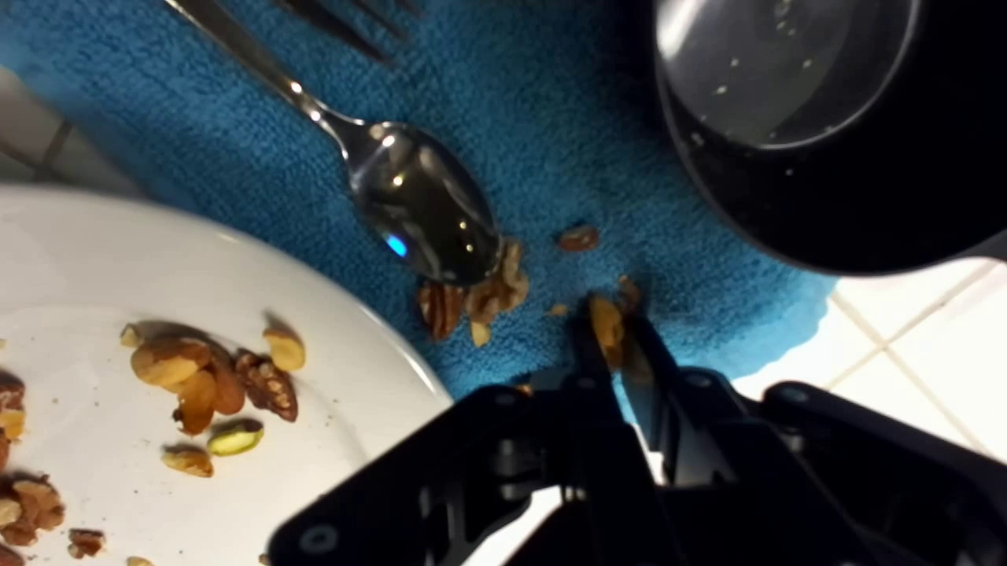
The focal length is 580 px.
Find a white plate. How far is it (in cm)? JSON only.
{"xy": [110, 262], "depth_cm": 14.1}
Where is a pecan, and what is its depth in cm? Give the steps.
Location: (263, 378)
Edges: (236, 362), (297, 411)
Apparent size = √((297 - 236)² + (411 - 362)²) = 78 px
Actual size ≈ 2.2 cm
Distance = focal length · actual size / apparent size = 580 · 2.2 / 78 = 16.4 cm
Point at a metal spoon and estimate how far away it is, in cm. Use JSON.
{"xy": [418, 195], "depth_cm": 14.6}
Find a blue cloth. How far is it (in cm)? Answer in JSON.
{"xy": [519, 77], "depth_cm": 13.9}
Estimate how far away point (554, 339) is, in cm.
17.6
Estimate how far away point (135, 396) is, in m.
0.169
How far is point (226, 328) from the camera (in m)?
0.156
